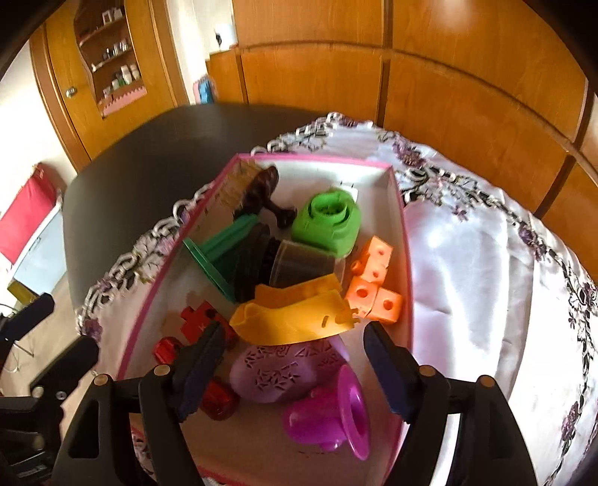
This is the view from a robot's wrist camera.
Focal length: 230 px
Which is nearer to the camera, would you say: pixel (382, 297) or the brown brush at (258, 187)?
pixel (382, 297)
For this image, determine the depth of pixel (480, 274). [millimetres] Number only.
179
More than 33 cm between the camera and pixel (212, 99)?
Yes.
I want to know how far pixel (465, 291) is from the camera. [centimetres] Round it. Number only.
17
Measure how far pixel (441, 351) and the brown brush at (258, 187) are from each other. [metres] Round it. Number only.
0.20
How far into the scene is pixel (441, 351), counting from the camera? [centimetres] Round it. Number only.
14
